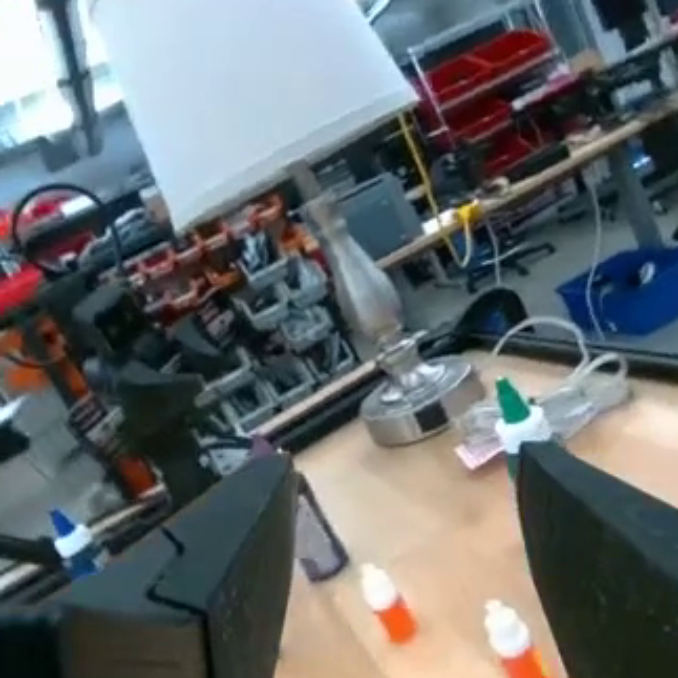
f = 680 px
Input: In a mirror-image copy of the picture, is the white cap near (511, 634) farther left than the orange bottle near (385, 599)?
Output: yes
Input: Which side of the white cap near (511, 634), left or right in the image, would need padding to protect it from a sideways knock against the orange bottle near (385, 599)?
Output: left
